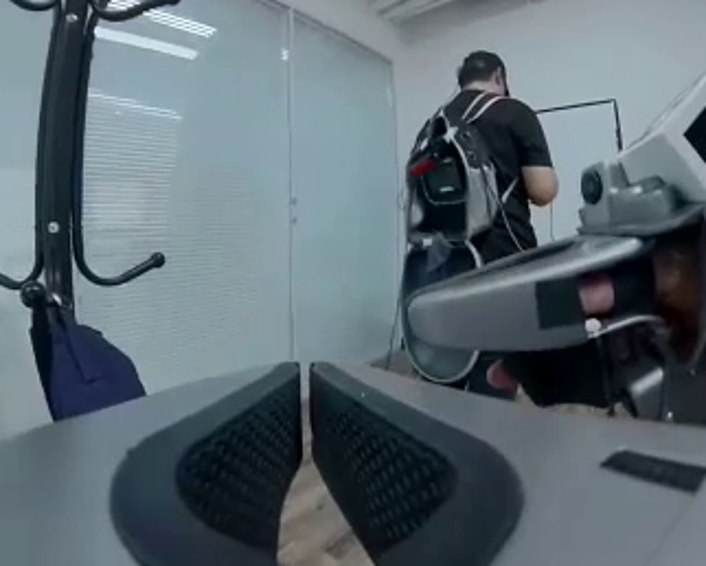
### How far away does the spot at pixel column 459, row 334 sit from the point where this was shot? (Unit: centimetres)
roughly 14.5 centimetres

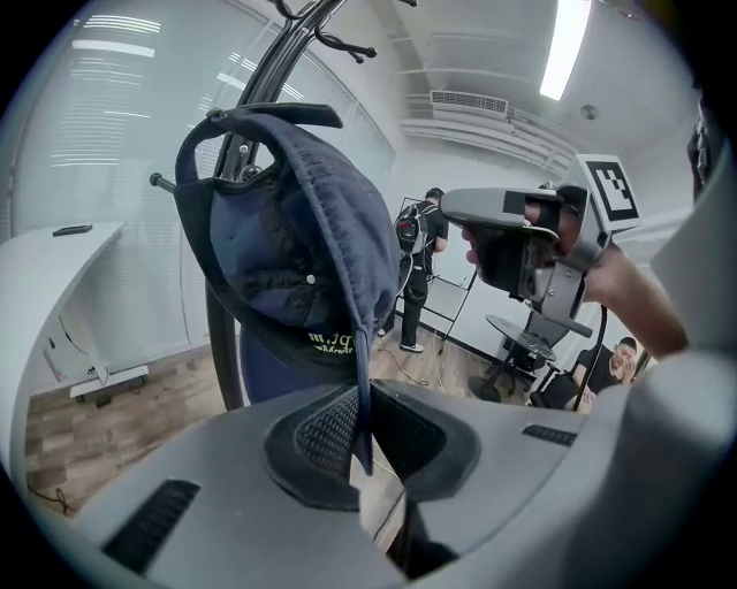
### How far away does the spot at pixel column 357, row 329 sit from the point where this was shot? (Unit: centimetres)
roughly 9.6 centimetres

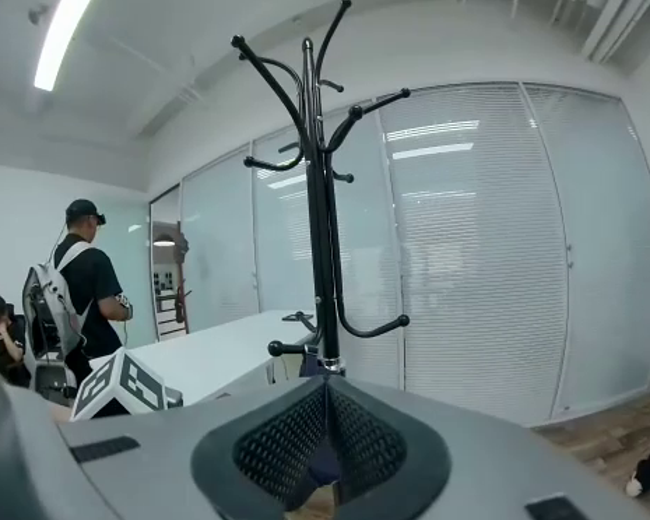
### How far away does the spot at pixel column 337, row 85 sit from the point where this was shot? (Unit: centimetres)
roughly 49.8 centimetres

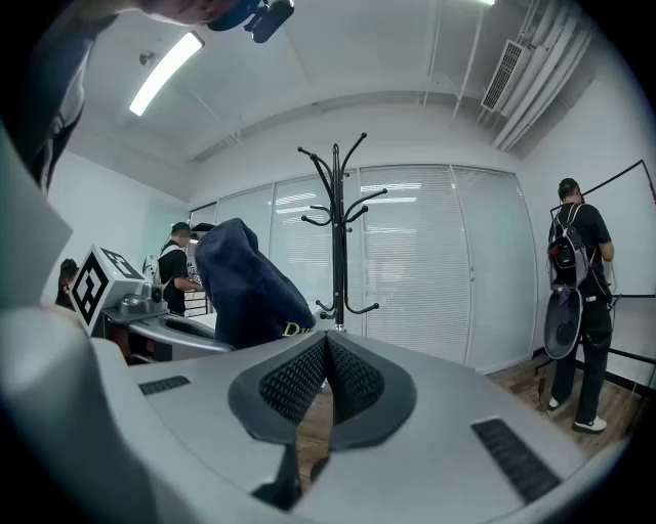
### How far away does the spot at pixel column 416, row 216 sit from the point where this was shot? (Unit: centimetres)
roughly 138.5 centimetres

